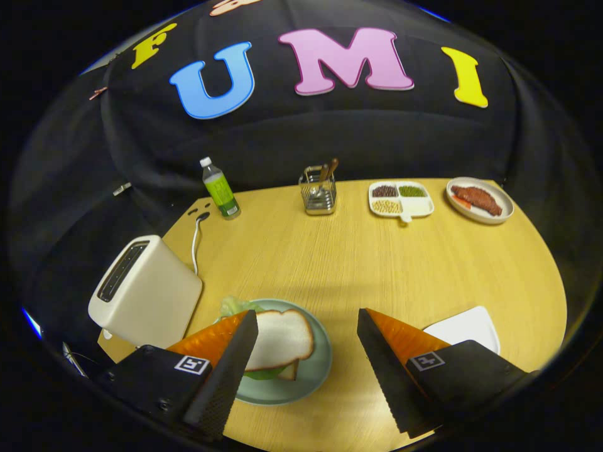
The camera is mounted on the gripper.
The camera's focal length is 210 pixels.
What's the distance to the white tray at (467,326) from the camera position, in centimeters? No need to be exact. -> 18
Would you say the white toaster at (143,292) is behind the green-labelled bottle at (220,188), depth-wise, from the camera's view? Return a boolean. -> false
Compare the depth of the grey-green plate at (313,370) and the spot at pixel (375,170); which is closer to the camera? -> grey-green plate at (313,370)
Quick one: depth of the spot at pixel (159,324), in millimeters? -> 233
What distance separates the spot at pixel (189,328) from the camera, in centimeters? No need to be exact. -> 29
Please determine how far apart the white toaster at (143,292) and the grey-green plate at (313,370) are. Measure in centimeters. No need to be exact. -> 27
